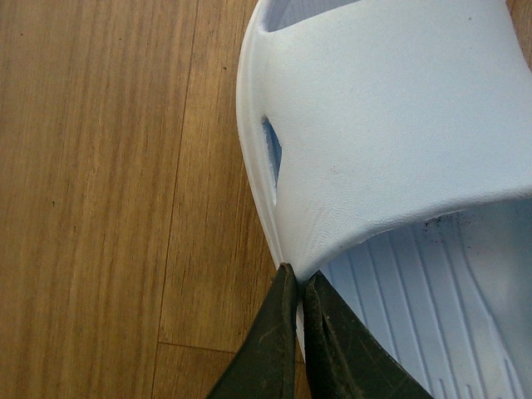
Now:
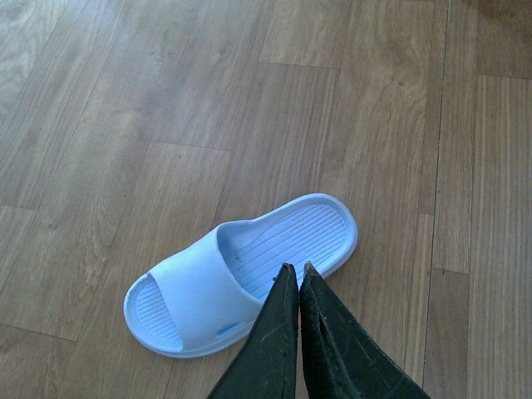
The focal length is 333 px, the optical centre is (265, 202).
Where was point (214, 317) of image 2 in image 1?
out of view
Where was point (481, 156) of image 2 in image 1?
out of view
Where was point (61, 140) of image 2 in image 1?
out of view
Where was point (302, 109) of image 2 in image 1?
out of view
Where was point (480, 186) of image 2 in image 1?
out of view
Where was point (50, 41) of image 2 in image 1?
out of view
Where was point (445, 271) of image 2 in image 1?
out of view
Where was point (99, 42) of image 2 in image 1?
out of view
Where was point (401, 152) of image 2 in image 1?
out of view
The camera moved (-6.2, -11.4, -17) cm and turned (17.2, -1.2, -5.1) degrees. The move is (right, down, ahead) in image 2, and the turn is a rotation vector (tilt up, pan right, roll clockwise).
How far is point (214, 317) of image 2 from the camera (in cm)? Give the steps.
Match in image 1: out of view, so can't triangulate
Estimated depth ≈ 29.6 cm
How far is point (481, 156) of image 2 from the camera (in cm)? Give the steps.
Match in image 1: out of view, so can't triangulate
Estimated depth ≈ 36.7 cm
